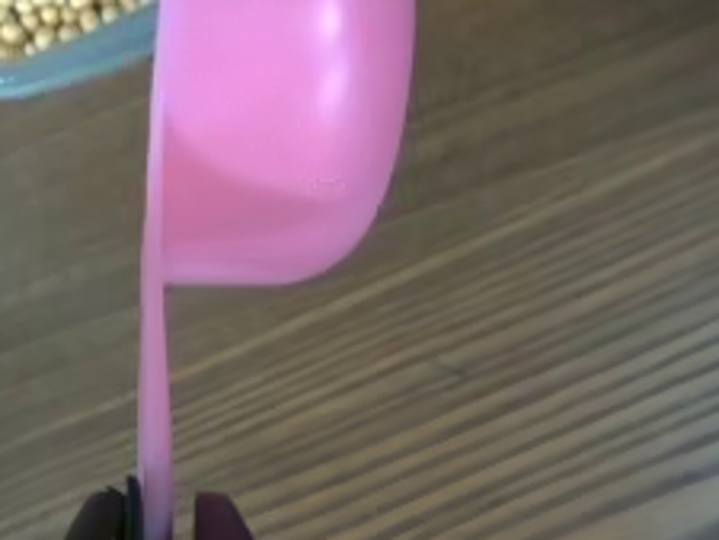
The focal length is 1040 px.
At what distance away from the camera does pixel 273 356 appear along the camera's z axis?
1.219 feet

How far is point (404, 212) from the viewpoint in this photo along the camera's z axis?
0.37 m

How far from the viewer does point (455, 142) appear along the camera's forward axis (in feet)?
1.21

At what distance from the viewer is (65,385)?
14.41 inches

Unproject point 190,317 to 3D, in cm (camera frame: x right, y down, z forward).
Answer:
(-6.1, 1.7, 36.7)

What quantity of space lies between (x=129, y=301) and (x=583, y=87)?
0.17 meters

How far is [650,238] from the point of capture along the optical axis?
378 mm

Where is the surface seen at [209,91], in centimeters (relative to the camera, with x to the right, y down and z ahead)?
(-1.6, -1.9, 10.9)

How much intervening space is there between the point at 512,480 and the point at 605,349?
55 millimetres

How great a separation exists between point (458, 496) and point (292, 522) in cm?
5.8

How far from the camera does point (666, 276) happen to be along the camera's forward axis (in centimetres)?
38.0

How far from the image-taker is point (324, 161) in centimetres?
11.5

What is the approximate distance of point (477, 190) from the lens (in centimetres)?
37.2

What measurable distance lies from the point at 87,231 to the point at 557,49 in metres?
0.18

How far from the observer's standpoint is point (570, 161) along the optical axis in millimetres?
374

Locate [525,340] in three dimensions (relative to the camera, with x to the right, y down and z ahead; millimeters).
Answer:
(55, 23, 378)

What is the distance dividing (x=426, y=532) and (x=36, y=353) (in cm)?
15.1
